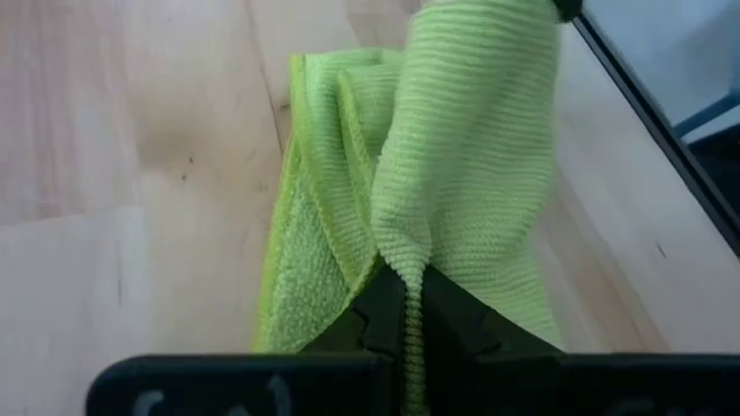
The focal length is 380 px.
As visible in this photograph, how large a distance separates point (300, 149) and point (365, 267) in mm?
43

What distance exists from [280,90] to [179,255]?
2.70 inches

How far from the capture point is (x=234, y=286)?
10.2cm

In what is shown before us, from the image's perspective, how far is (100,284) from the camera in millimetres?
95

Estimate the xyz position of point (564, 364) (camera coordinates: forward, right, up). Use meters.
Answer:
(0.035, 0.018, -0.014)

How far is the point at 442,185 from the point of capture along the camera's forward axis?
0.343ft

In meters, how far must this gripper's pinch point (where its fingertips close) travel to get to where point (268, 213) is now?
0.05

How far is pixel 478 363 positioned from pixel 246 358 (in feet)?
0.11

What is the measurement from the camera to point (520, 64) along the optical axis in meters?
0.10

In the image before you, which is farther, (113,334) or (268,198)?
(268,198)

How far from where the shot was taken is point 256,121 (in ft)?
0.42

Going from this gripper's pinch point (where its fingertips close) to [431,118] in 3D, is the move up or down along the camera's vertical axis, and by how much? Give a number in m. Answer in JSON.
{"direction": "up", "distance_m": 0.043}

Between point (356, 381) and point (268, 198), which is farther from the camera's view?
point (268, 198)

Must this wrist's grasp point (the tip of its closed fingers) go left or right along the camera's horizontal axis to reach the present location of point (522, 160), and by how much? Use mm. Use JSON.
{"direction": "right", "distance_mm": 35}

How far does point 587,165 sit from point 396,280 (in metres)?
0.12

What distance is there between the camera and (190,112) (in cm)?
12.3

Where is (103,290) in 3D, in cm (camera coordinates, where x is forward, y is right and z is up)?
(9.5, -6.9, -2.0)

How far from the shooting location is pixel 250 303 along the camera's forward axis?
10.1 cm

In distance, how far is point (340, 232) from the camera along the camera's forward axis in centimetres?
10.8

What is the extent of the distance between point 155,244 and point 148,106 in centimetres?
4.8

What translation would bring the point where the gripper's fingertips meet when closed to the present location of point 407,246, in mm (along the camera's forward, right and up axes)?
(-14, -1, 10)

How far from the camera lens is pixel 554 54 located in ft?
0.34

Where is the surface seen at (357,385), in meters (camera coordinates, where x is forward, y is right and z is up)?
(0.035, -0.001, -0.016)

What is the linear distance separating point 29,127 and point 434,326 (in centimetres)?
12.5

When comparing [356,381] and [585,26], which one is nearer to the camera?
[356,381]

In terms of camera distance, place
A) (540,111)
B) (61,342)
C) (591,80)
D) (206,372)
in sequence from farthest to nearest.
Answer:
(591,80)
(540,111)
(61,342)
(206,372)

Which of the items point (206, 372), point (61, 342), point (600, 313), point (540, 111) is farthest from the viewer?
point (600, 313)
